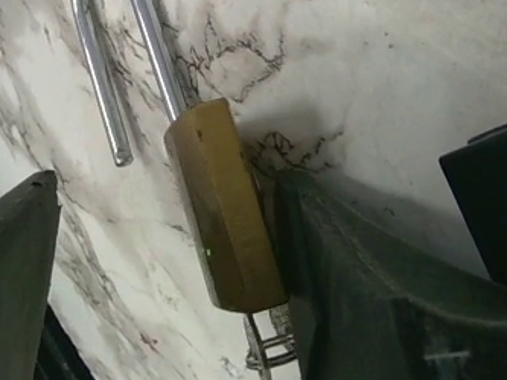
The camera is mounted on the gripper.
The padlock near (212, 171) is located 0.016 metres from the end effector's fingertips.
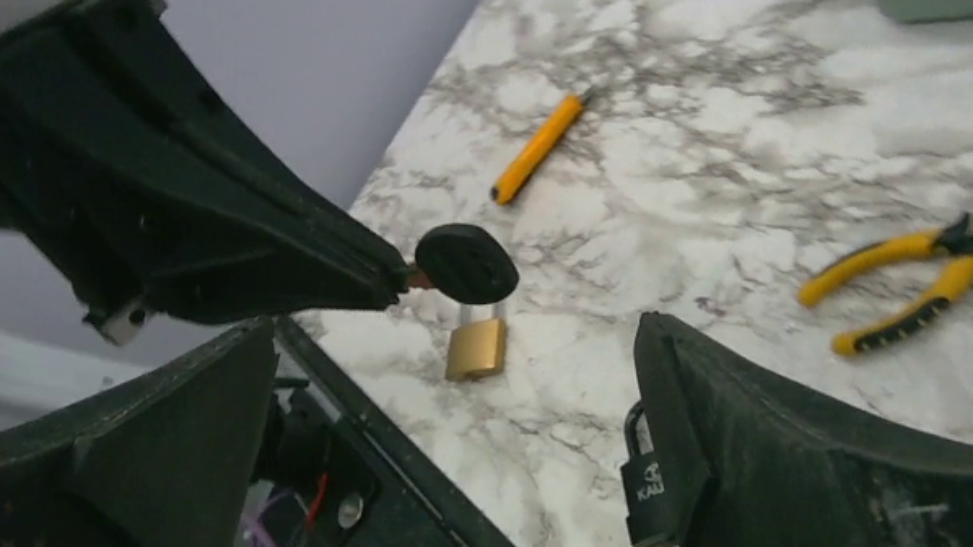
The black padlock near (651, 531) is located 0.266 metres from the end effector's fingertips.
